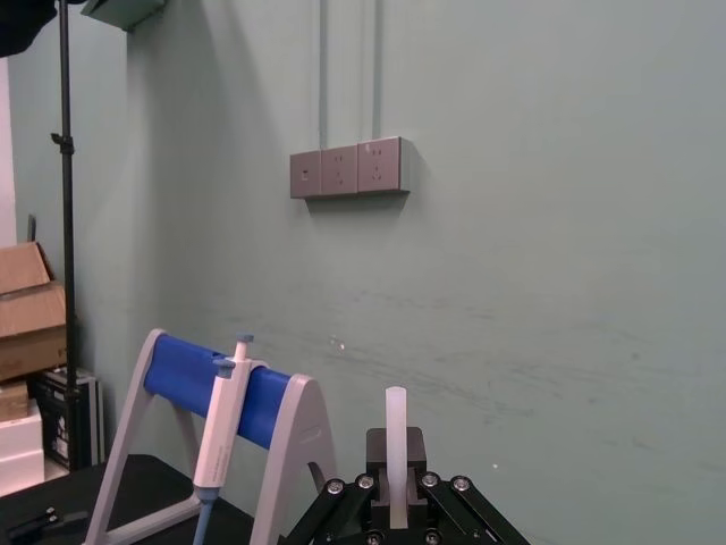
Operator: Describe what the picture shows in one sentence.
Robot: A robot gripper faces a plain wall with outlets mounted on it, next to a pipette hanging on a stand and some boxes stacked off to the left.
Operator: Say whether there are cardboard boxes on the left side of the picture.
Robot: Yes, there are.
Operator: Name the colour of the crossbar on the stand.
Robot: The crossbar is blue.
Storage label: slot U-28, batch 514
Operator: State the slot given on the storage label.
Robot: Slot U-28
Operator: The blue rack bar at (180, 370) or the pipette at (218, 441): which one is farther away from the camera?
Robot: blue rack bar
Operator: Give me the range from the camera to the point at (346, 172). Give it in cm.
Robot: 79.6
